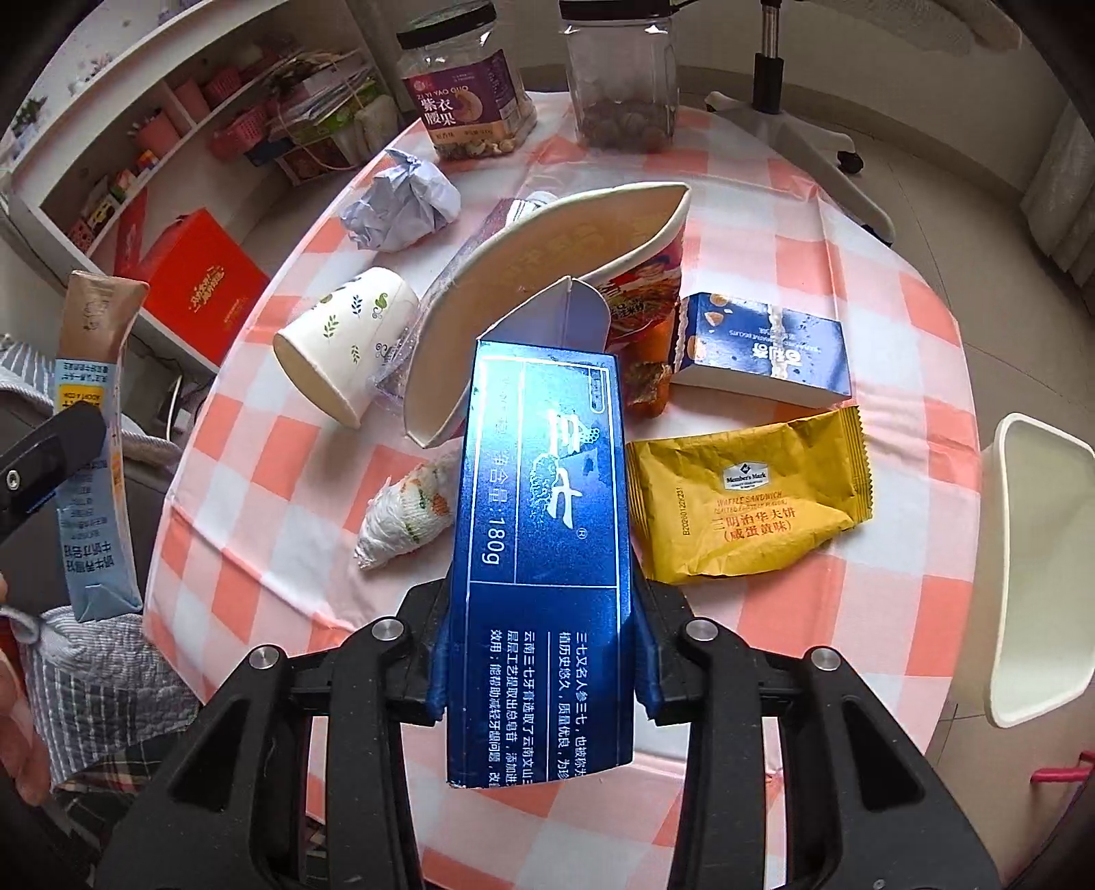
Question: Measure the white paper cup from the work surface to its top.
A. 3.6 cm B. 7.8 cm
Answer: B. 7.8 cm

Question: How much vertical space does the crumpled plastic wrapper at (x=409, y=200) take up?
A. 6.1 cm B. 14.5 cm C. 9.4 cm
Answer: A. 6.1 cm

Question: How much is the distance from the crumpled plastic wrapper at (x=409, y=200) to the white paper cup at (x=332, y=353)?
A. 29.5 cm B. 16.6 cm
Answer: B. 16.6 cm

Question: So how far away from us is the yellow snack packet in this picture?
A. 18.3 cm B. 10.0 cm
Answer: A. 18.3 cm

